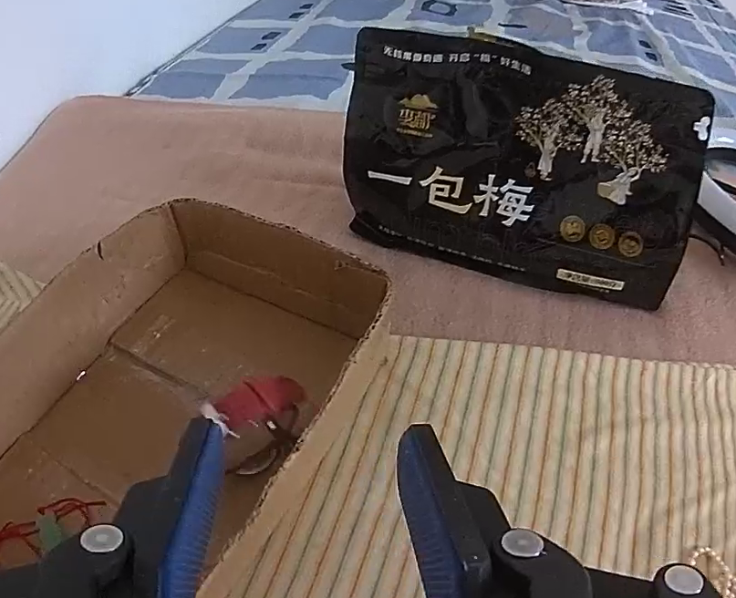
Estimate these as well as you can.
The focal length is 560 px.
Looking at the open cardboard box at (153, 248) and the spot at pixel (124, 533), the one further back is the open cardboard box at (153, 248).
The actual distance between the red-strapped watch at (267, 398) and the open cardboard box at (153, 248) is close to 15.5 cm.
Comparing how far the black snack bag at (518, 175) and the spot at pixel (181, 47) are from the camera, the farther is the spot at pixel (181, 47).
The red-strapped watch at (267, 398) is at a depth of 25.3 cm.
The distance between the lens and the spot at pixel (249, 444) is 24.7 cm.
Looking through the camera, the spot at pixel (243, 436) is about 24.2 cm away.
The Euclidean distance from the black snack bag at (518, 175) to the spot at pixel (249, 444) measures 23.3 cm.
